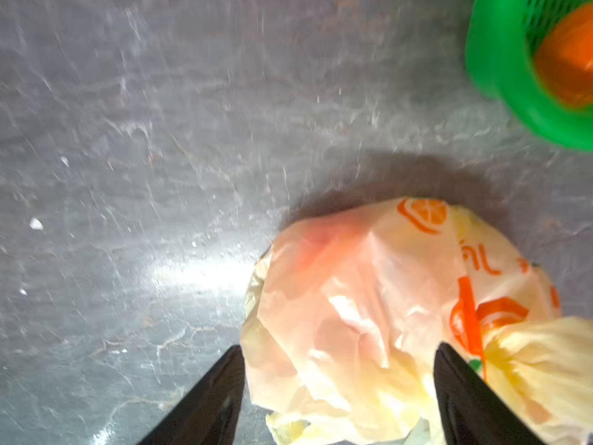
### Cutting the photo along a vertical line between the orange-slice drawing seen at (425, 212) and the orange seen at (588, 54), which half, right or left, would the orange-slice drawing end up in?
left

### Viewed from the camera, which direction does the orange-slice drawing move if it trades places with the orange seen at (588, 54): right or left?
right

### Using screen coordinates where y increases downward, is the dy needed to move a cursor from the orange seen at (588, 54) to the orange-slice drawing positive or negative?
positive

